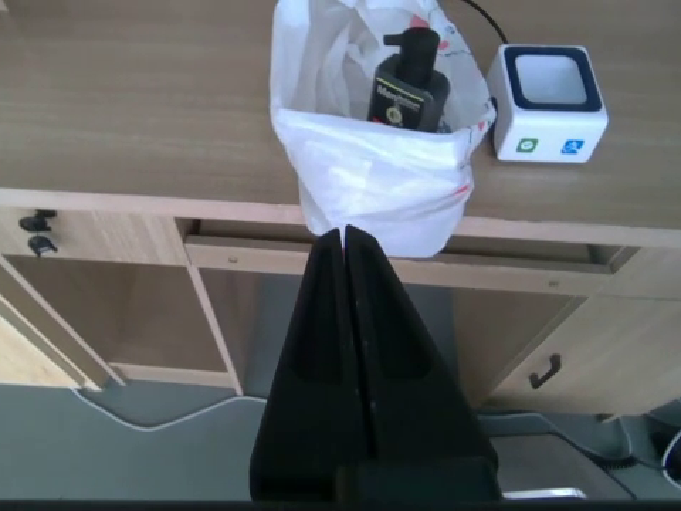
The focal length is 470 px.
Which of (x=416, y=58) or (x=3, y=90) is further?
(x=3, y=90)

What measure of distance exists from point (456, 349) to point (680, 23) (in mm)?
709

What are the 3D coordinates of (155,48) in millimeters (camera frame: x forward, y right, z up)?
(556, -231, 257)

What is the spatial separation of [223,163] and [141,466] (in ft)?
2.463

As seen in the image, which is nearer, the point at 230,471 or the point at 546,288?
the point at 546,288

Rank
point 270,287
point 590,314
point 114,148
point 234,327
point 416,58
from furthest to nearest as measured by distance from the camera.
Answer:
point 270,287
point 234,327
point 590,314
point 114,148
point 416,58

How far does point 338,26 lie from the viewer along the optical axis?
0.545 metres

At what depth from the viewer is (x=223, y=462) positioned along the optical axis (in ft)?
3.035

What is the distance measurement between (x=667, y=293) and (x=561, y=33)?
1.150 ft

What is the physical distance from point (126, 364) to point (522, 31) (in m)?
0.892

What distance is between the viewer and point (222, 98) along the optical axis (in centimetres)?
51.1

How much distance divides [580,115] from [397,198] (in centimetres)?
21.1

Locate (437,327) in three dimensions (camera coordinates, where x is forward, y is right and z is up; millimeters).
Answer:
(1144, 230, -174)

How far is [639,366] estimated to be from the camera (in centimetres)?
75.4

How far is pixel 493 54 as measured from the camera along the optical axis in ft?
1.963

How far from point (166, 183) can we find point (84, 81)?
7.95 inches

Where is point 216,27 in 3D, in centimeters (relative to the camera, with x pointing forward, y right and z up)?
(59.0, -16.2, 29.6)

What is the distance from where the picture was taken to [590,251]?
555 millimetres

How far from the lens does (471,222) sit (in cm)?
44.4

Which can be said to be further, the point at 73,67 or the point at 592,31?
the point at 592,31

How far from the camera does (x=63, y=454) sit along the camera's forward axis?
902 mm

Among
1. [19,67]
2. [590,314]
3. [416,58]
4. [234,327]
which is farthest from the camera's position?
[234,327]

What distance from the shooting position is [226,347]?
0.782m
